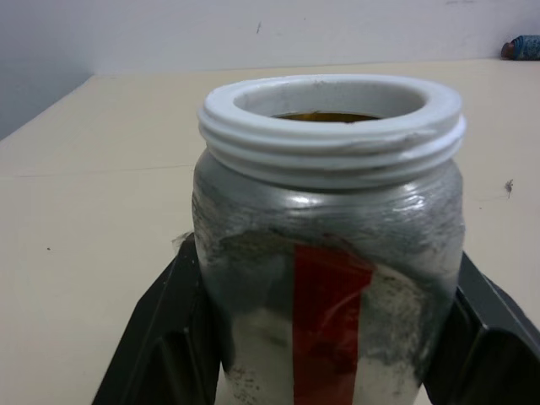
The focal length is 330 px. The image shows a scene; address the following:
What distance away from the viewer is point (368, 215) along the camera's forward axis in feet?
0.18

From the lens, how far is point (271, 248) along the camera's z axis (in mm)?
55

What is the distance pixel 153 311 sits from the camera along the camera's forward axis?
0.199ft

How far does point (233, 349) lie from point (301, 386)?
15 mm

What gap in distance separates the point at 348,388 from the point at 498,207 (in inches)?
8.08

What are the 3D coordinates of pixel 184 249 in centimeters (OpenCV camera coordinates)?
(-1.9, 1.0, 7.5)

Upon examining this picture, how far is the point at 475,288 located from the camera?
6.4cm

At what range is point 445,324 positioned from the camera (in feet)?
0.21

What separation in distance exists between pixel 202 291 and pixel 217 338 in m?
0.01

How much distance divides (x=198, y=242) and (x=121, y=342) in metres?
0.02

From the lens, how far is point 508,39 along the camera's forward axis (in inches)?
23.31

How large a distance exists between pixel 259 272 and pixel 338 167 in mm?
22

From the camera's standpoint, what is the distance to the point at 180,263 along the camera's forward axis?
71mm

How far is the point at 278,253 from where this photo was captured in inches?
2.15

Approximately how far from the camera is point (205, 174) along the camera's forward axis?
6.0cm

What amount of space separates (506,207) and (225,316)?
22.2 cm

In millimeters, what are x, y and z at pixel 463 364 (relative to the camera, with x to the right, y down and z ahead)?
(36, 30, 61)

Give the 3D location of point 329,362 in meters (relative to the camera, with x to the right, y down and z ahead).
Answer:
(0.011, 0.029, 0.059)
